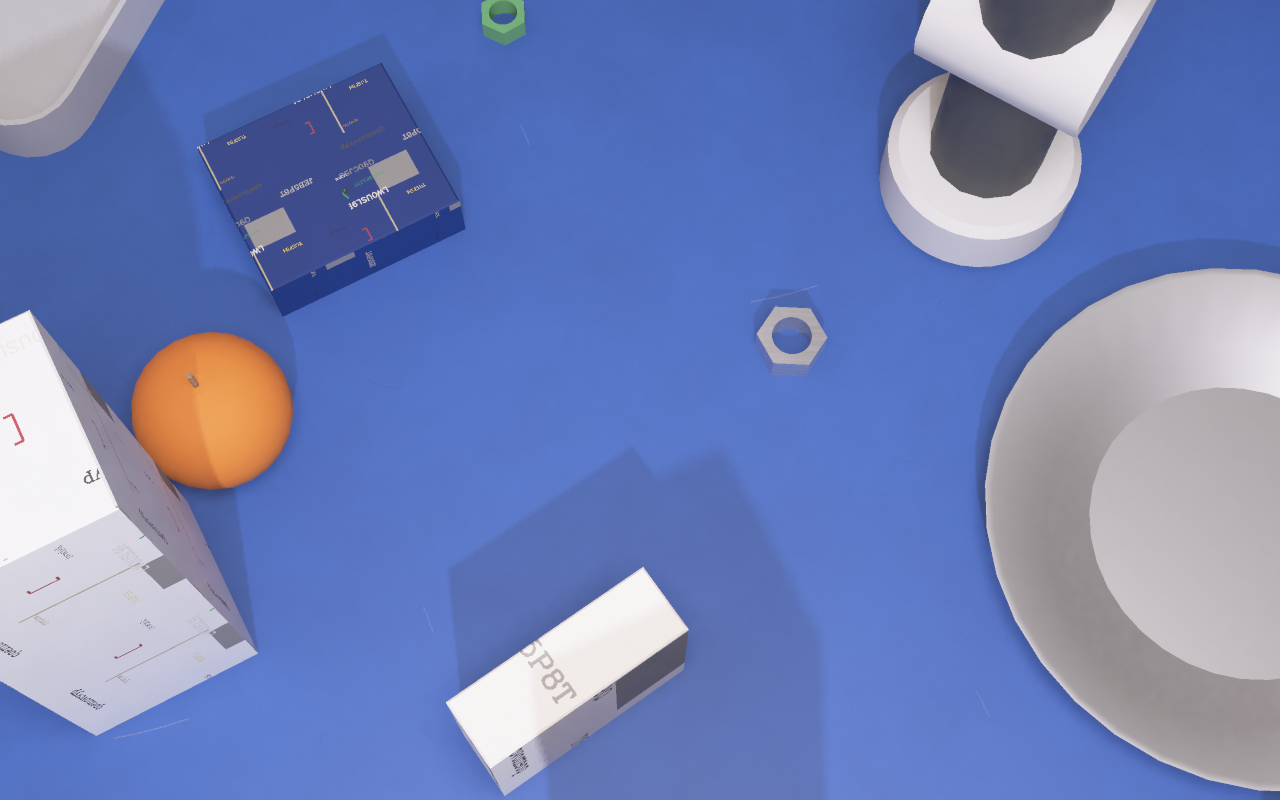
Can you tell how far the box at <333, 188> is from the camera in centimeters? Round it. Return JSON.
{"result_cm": 73}

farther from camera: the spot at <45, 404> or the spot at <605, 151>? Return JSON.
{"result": "spot at <605, 151>"}

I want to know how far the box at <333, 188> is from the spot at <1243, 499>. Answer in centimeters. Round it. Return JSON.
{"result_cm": 40}

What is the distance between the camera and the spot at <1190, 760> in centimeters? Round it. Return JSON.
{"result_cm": 66}

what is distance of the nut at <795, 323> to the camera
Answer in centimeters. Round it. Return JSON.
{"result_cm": 73}

